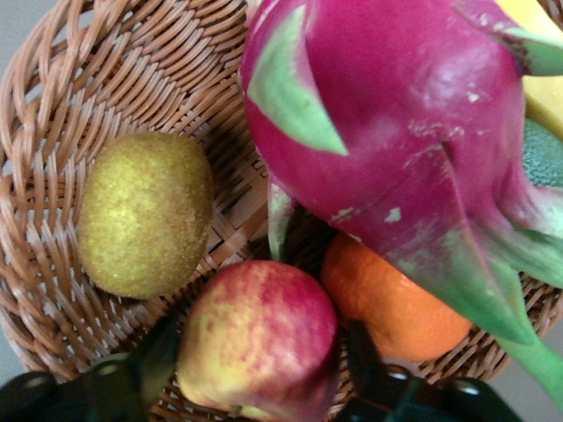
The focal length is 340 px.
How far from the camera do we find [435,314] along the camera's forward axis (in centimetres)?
14.2

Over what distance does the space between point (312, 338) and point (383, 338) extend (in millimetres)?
38

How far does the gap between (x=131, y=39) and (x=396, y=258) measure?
12.7 cm

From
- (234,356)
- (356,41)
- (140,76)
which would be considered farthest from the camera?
(140,76)

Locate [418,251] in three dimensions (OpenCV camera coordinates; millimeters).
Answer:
(42, 11, 107)

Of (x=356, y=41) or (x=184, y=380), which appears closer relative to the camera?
(x=356, y=41)

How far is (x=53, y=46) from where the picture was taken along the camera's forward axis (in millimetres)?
115

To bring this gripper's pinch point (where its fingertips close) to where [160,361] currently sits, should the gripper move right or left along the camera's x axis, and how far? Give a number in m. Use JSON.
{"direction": "left", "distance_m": 0.038}

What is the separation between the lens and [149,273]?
12.7cm

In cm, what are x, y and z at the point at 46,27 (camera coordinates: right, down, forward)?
(-7.9, -6.2, 11.2)

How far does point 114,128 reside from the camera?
144 millimetres

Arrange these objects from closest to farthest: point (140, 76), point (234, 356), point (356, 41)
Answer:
point (356, 41) < point (234, 356) < point (140, 76)

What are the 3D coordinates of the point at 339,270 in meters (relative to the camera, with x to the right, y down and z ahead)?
(0.026, 0.026, 0.160)

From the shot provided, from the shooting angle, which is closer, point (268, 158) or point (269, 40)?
point (269, 40)

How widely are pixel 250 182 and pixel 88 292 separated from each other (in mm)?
92

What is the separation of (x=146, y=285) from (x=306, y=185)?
7.2 cm

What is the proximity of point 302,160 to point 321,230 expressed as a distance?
0.09m

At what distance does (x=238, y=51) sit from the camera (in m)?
0.17

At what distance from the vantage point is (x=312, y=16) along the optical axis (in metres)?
0.10

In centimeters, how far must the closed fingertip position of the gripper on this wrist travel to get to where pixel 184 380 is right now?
4.4

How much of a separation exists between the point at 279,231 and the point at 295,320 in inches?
1.90

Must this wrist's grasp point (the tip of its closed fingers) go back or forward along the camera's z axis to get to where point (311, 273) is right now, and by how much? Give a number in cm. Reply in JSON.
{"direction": "forward", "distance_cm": 3.4}

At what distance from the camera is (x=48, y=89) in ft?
0.37

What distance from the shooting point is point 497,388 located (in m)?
0.26

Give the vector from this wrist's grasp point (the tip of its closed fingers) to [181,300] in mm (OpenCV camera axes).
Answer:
(-45, -16, 19)

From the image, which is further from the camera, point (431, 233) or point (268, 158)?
point (268, 158)

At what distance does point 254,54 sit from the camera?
11.4 centimetres
